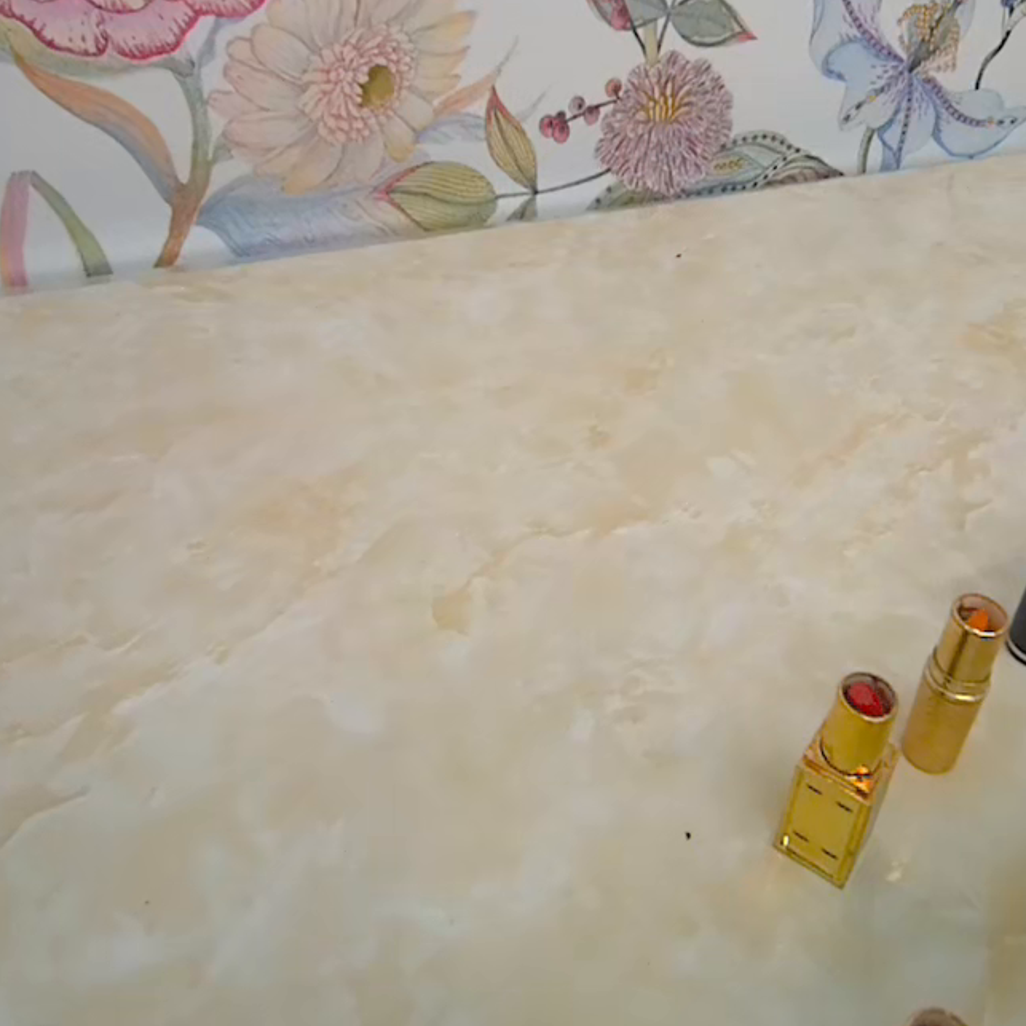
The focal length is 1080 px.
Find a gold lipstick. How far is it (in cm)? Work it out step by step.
Position in the image: (959, 677)
Edges: (923, 769), (987, 598)
Size in the image = √((987 - 923)² + (769 - 598)²) = 183 px
Real size ≈ 5.9 cm
Depth = focal length · real size / size in the image = 1080 · 5.9 / 183 = 34.8 cm
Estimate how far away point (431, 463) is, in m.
0.44
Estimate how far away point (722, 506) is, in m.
0.44
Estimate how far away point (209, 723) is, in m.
0.34
